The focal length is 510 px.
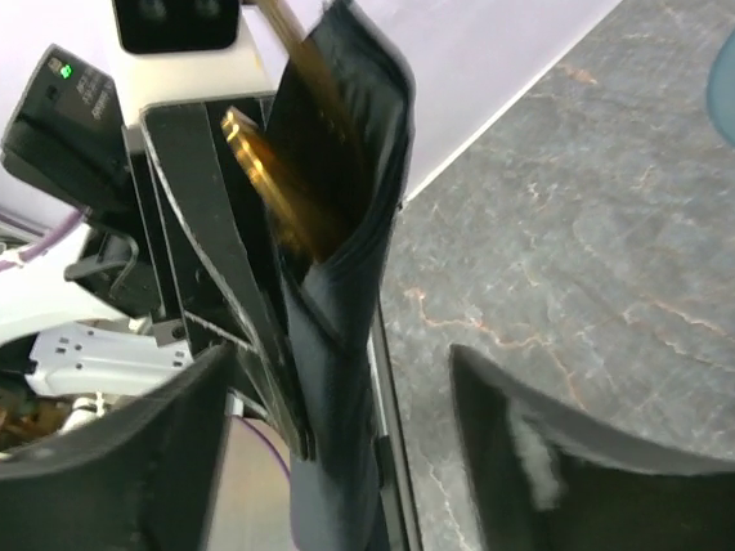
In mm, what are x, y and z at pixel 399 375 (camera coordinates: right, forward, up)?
(35, 551, -109)

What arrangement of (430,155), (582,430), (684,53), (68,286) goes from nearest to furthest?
(582,430) < (68,286) < (684,53) < (430,155)

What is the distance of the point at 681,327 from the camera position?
35.1cm

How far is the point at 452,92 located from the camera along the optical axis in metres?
0.645

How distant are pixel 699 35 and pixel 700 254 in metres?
0.203

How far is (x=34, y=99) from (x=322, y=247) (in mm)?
186

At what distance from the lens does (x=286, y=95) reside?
116 millimetres

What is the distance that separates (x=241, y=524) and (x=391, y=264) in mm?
412

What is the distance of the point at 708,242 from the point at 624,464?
36.3cm

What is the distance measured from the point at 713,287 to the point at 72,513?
1.295 feet

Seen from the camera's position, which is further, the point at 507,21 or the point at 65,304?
the point at 507,21

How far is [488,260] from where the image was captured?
1.696ft

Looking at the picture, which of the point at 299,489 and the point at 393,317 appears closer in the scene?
the point at 299,489

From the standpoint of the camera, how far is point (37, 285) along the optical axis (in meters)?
0.328

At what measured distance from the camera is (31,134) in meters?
0.217

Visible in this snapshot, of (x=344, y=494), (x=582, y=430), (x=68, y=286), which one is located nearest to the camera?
(x=582, y=430)

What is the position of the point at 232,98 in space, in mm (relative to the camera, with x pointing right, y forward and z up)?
(-49, 181, 64)

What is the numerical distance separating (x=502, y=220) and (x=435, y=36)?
0.238 meters

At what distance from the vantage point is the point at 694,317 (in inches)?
13.69

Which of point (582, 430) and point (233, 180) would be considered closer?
point (582, 430)

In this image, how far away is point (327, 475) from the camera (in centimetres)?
15.0

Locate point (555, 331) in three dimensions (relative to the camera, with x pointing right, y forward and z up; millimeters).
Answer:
(157, 426, -47)

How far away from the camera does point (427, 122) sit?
67.4 cm
